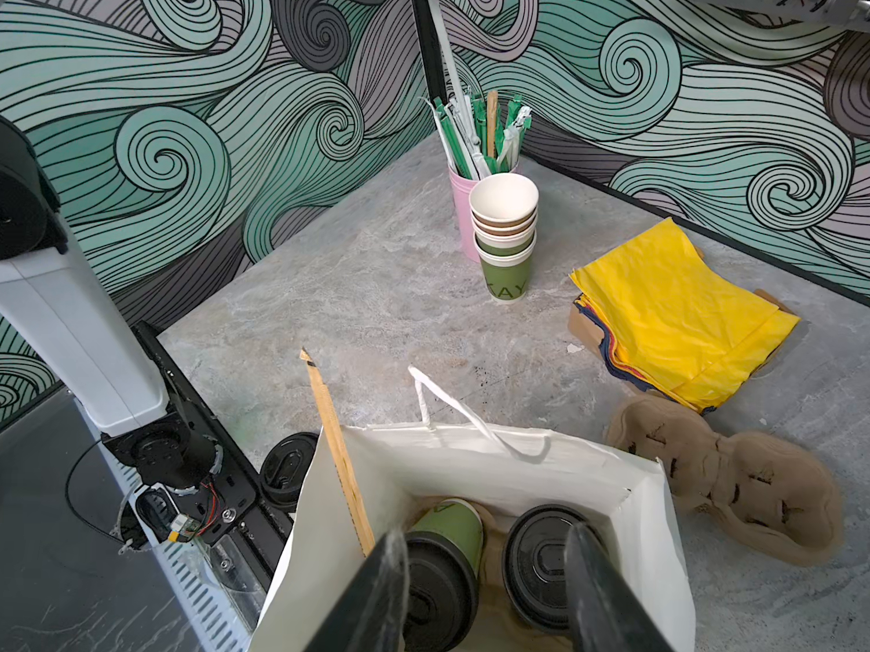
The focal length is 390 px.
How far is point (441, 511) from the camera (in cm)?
38.2
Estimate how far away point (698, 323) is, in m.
0.53
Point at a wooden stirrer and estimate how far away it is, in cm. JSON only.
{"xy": [340, 466], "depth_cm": 23.9}
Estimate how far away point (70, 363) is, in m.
0.32
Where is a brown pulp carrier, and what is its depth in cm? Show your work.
Pixel: (741, 486)
Opposite edges: (711, 516), (749, 431)
Size in pixels = √((749 − 711)² + (516 − 431)²) = 93 px
Actual size ≈ 9.8 cm
Depth = focal length × actual size ÷ size in pixels = 390 × 9.8 ÷ 93 = 41.1 cm
